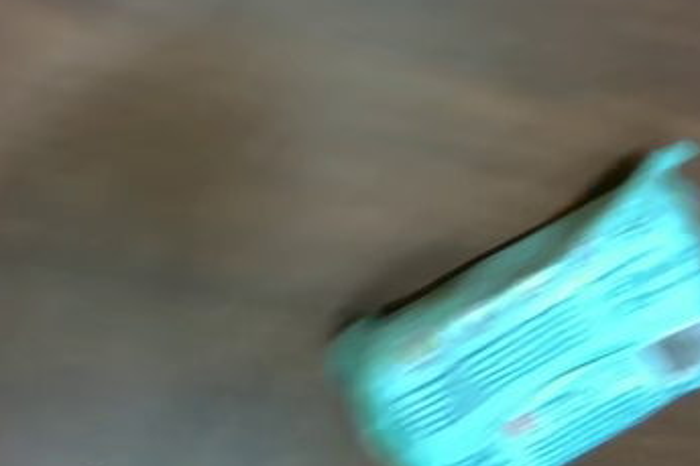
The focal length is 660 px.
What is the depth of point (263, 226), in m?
0.207
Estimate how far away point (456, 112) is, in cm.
20.6
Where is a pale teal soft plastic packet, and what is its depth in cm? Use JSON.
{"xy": [548, 348], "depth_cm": 19.5}
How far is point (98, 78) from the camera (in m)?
0.192
